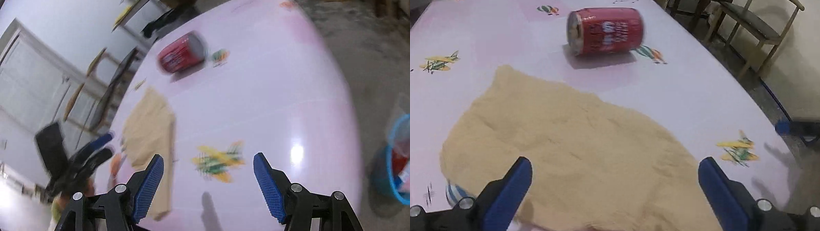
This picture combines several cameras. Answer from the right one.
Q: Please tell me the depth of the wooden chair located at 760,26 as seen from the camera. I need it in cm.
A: 98.6
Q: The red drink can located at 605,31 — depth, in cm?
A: 25.6
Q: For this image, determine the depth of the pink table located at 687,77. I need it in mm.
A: 310
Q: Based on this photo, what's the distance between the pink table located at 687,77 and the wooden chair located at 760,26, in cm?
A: 111.3
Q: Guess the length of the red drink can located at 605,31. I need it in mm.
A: 108
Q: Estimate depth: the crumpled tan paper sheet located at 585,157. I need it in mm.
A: 185
